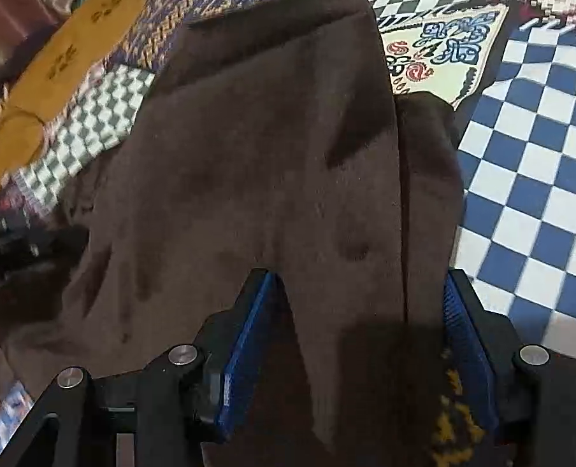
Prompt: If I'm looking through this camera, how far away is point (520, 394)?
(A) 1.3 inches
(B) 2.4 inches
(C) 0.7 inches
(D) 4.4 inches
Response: B

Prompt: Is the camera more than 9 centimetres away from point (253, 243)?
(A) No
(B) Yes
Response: B

